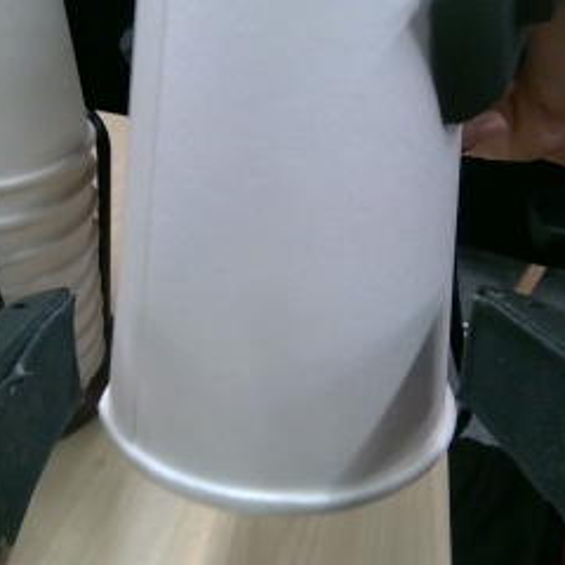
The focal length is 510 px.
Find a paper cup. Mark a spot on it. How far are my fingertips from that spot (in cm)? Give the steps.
Where the fingertips would meet: pixel (265, 316), depth ~ 11.4 cm
Paper cup: pixel (288, 262), depth ~ 8.8 cm
Forward = object depth - fingertip depth = 8.8 - 11.4 = -2.6 cm
Right of the fingertips ~ 0.2 cm
Down from the fingertips ~ -1.1 cm
Distance = sqrt(forward**2 + right**2 + down**2) = sqrt((-2.6)**2 + 0.2**2 + (-1.1)**2) = 2.8 cm
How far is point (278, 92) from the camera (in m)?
0.082
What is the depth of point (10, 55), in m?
0.153
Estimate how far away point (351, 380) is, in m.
0.095
